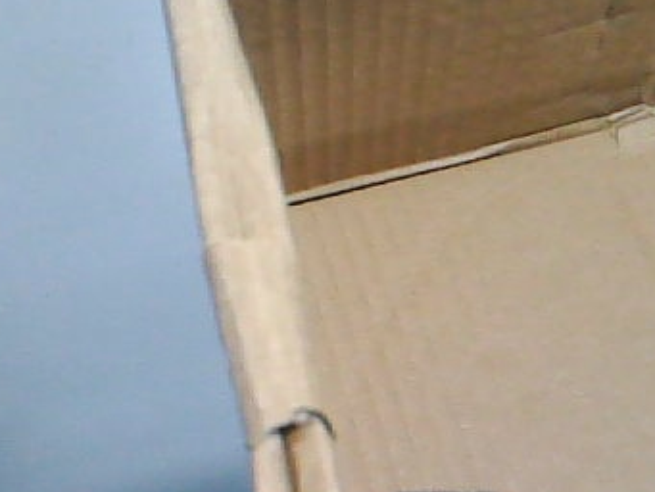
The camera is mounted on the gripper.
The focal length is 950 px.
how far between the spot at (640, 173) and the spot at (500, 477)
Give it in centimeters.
Around 12.5 centimetres.
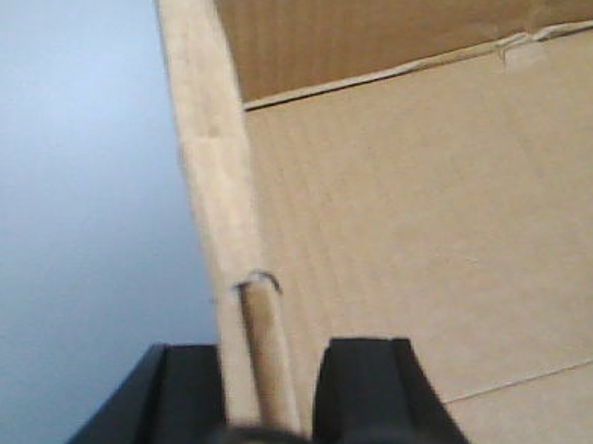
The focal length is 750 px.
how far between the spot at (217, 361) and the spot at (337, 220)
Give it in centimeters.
Around 20.2 centimetres.
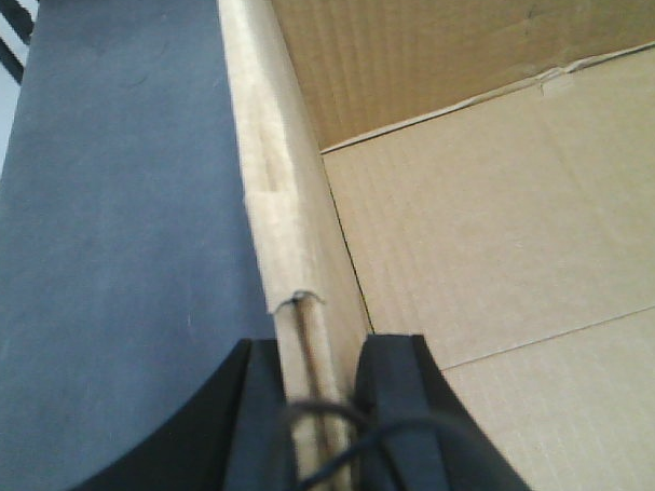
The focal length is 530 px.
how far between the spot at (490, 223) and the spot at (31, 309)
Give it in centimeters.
Around 47.9 centimetres.
